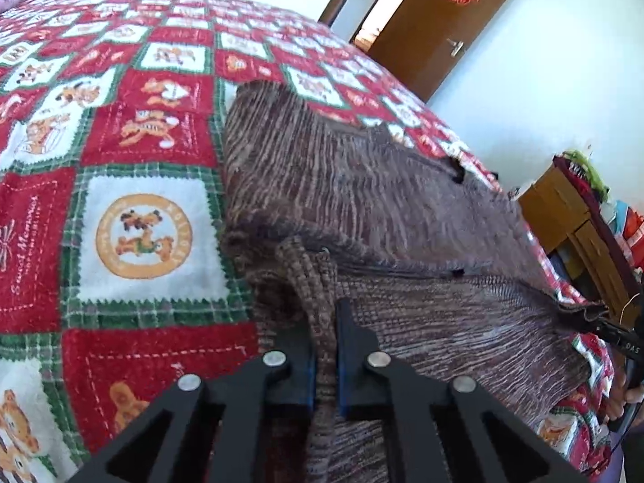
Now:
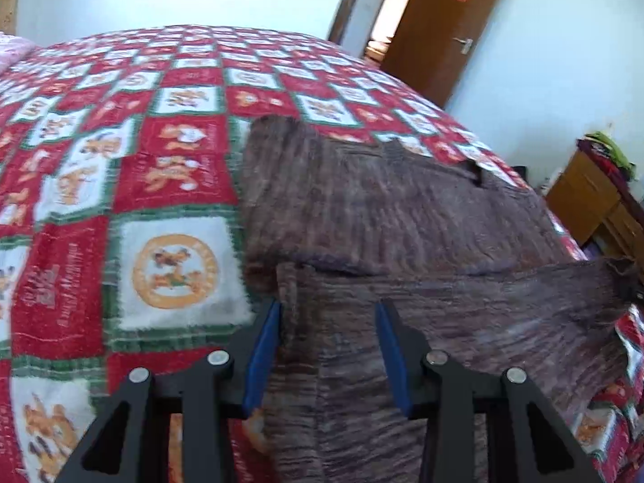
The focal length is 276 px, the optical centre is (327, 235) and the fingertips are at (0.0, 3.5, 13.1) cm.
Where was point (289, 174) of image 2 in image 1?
[275, 143]
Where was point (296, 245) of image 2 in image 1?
[283, 217]
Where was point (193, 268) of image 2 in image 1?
[164, 234]
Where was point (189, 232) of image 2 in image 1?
[162, 193]
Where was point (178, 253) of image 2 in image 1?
[149, 215]
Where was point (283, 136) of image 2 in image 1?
[271, 104]
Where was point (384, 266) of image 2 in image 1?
[370, 248]
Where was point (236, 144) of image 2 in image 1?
[220, 106]
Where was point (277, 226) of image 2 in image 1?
[261, 195]
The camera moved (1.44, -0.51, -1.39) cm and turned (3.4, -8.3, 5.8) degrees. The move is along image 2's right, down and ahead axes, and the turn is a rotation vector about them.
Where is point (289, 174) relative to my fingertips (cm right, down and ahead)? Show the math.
Match in image 1: (275, 143)
Lens distortion: too large to triangulate
Depth ≈ 21.3 cm
Right of the camera ≈ -3.0 cm
Down from the camera ≈ -4.9 cm
From the fingertips = (right, down, depth) − fingertips = (-3.0, -4.9, 21.3) − (0.0, 3.5, 13.1) = (-3.0, -8.4, 8.2) cm
Between the fingers? no
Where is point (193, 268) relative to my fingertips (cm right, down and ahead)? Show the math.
Match in image 1: (164, 234)
Lens distortion: too large to triangulate
Depth ≈ 14.2 cm
Right of the camera ≈ -7.6 cm
Down from the camera ≈ 1.9 cm
From the fingertips = (right, down, depth) − fingertips = (-7.6, 1.9, 14.2) − (0.0, 3.5, 13.1) = (-7.6, -1.6, 1.1) cm
Between the fingers? no
